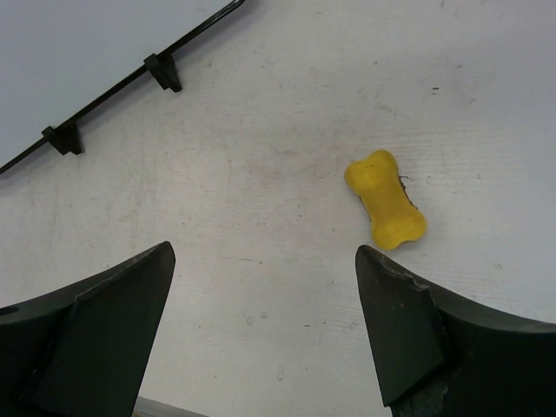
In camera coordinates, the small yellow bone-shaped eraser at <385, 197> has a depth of 10.0 in.
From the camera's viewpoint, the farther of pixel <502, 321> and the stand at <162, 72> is the stand at <162, 72>.
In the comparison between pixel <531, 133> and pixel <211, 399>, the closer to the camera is pixel <531, 133>.
